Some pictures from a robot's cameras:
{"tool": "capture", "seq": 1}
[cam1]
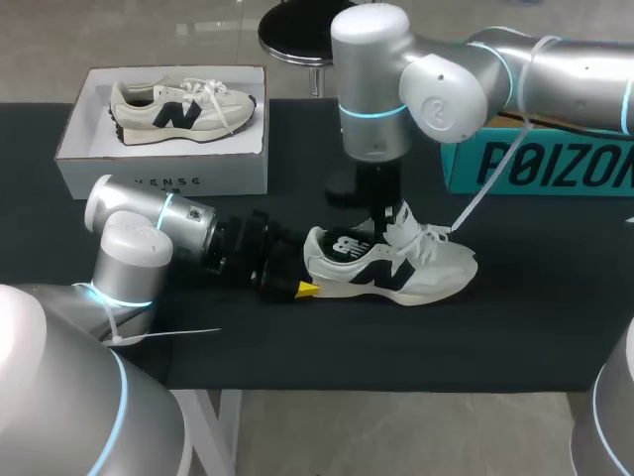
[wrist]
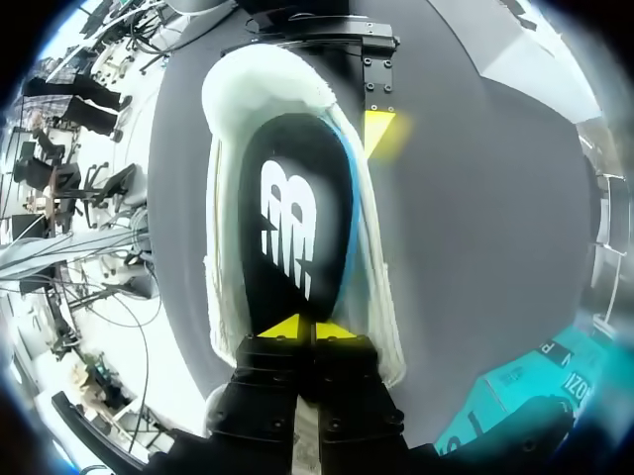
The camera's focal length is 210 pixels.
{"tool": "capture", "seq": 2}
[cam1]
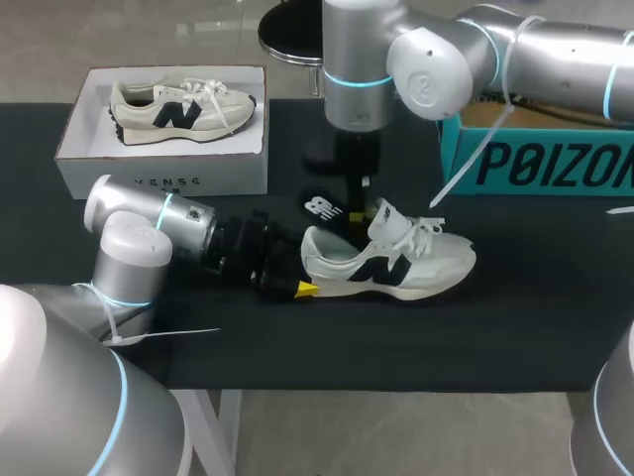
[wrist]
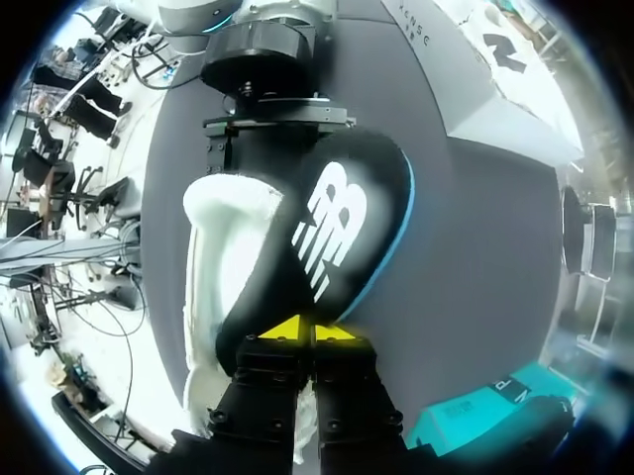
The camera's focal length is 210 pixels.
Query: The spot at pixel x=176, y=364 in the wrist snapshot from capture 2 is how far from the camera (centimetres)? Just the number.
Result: 22.3
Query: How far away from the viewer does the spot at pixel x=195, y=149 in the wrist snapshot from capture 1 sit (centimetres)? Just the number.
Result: 17.4
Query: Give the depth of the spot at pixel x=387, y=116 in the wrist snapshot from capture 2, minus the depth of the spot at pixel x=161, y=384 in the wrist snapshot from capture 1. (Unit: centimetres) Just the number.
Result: -87.7
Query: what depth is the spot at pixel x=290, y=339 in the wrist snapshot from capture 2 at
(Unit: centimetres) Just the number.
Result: 8.6
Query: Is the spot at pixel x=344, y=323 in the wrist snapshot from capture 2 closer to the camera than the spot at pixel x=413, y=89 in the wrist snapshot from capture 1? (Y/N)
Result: N.
